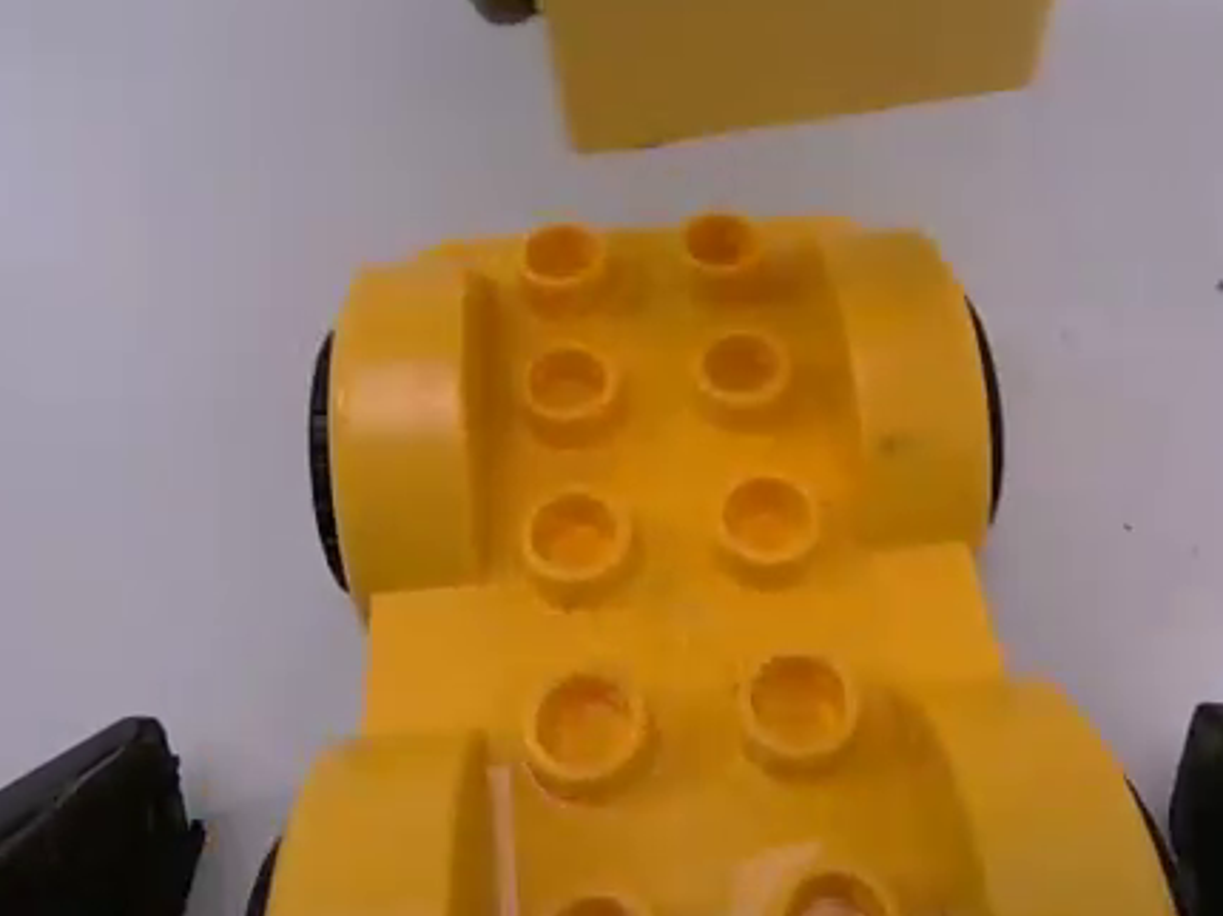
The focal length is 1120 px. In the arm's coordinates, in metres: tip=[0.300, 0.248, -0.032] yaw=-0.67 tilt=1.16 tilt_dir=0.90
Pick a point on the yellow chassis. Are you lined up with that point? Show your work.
Yellow chassis: pixel (672, 607)
Spot straight below the gripper: (680, 774)
Gap right in the picture ≈ 0.000 m
Gap up in the picture ≈ 0.010 m
Picture right, in the arm's axes = (cos(yaw), sin(yaw)) = (cos(-0.67), sin(-0.67)) = (0.784, -0.621)
Picture up, in the arm's axes = (-sin(yaw), cos(yaw)) = (0.621, 0.784)
Move = gap right × picture right + gap up × picture up = 0.000 × (0.784, -0.621) + 0.010 × (0.621, 0.784) = (0.006, 0.008) m
Target = tip + move = (0.300, 0.248) + (0.006, 0.008) = (0.306, 0.256) m
Length of the move = √(0.006² + 0.008²) = 0.010 m
Lined up (within 0.02 m)? 0.010 < 0.02, so yes
